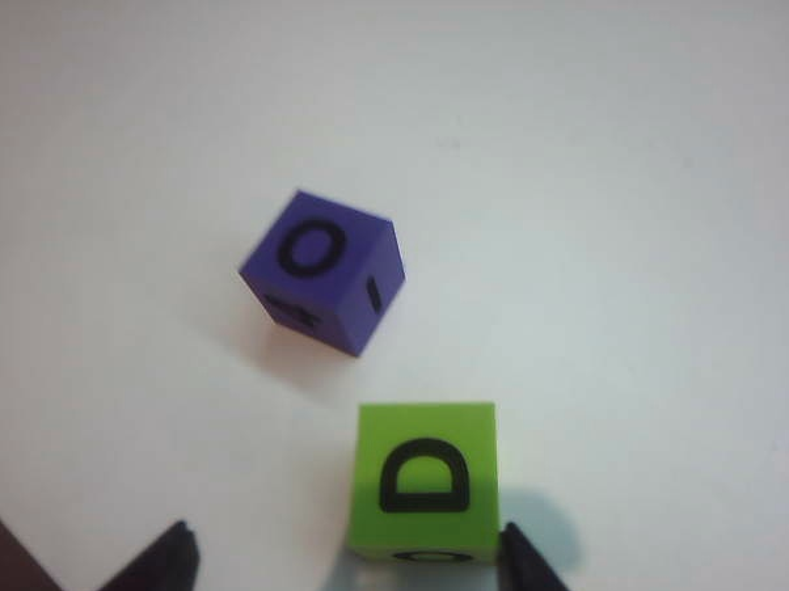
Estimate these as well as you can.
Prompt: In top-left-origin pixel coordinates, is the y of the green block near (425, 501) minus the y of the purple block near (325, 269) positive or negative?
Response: Positive

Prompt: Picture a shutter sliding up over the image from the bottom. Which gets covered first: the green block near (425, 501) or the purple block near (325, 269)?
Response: The green block

